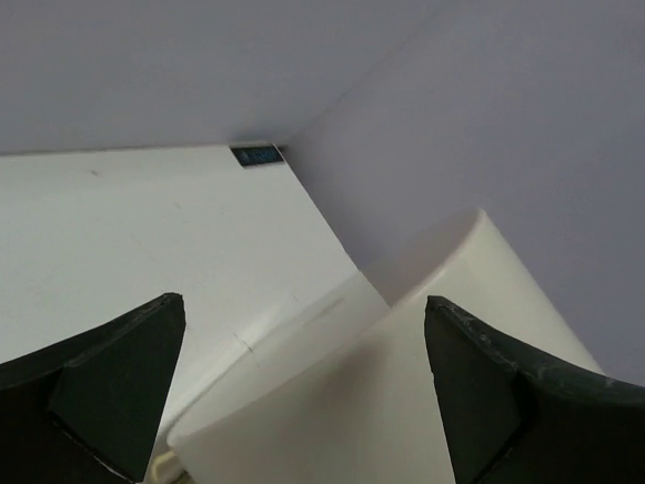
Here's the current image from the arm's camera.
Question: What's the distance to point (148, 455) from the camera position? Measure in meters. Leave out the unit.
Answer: 0.119

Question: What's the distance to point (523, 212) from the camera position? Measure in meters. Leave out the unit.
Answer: 0.595

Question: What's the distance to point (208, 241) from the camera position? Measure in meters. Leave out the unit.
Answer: 0.431

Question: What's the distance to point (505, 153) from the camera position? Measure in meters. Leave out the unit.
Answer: 0.588

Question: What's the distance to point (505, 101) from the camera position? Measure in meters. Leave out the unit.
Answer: 0.572

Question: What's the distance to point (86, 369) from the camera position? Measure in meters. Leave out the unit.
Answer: 0.087

